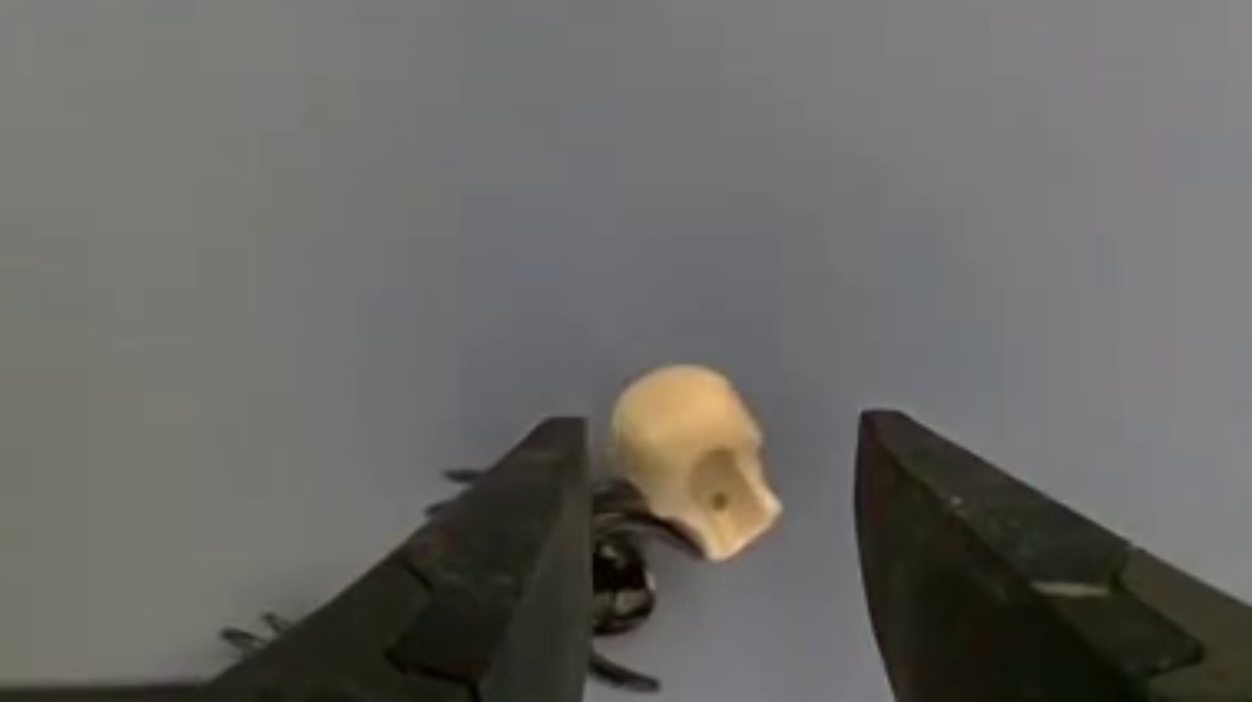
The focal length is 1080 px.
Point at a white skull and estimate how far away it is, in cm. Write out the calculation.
Location: (680, 418)
Endpoints: (633, 383), (767, 529)
Apparent size = sqrt((767 - 633)^2 + (529 - 383)^2) = 198 px
True size ≈ 2.3 cm
Depth = focal length * true size / apparent size = 1080 * 2.3 / 198 = 12.5 cm
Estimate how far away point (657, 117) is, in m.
0.126
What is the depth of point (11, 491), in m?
0.130
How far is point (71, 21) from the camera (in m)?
0.121
